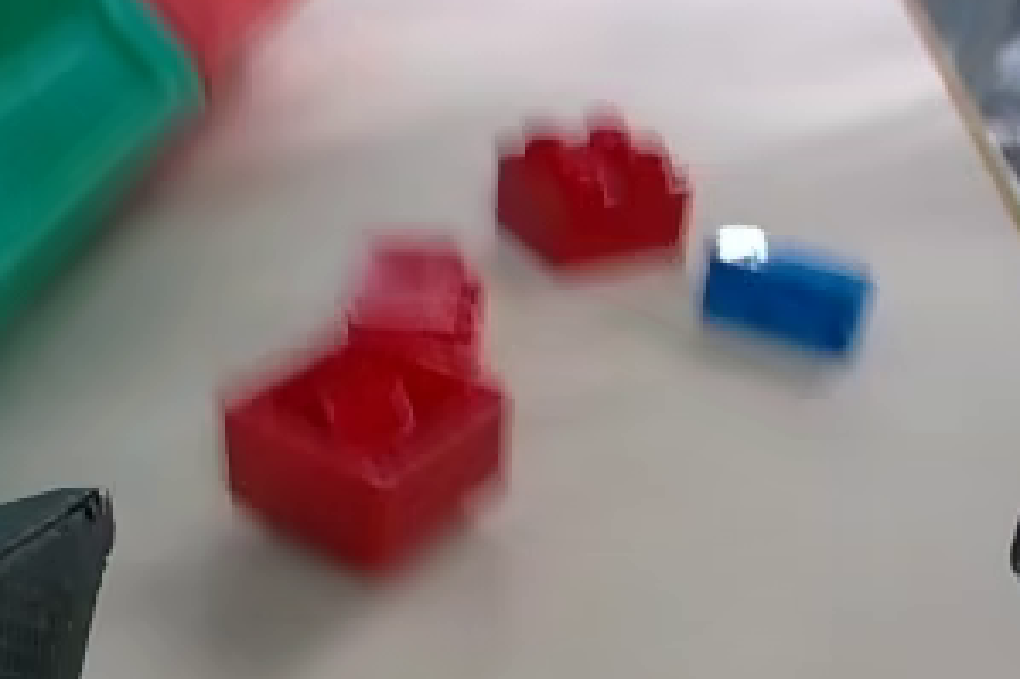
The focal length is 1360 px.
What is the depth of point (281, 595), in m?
0.20
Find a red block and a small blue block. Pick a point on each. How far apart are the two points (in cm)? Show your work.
Red block: pixel (359, 452), depth ≈ 20.5 cm
Small blue block: pixel (779, 291), depth ≈ 26.8 cm
Gap across the image ≈ 8.4 cm
Depth gap = 26.8 − 20.5 = 6.3 cm
Straight-line distance = √(gap across the image² + depth gap²) = √(8.4² + 6.3²) = 10.5 cm
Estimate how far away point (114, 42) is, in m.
0.29
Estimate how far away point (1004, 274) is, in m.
0.29
